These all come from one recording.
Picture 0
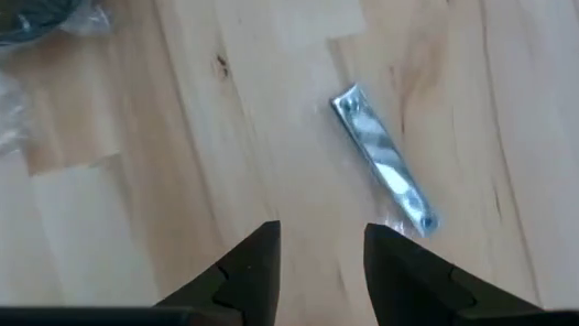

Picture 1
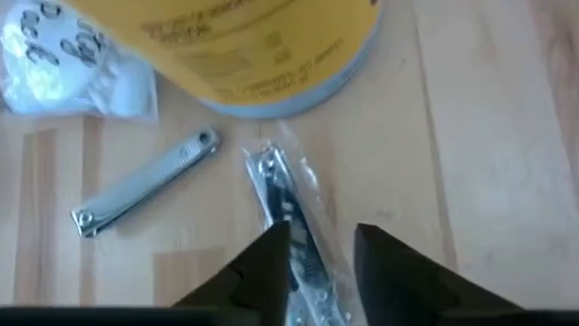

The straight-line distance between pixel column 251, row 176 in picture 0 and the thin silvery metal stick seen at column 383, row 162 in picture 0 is 6.5 cm.
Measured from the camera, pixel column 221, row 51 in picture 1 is 10.9 cm away.
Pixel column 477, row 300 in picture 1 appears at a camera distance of 6.0 cm.
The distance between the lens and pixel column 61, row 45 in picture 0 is 17.1 cm.
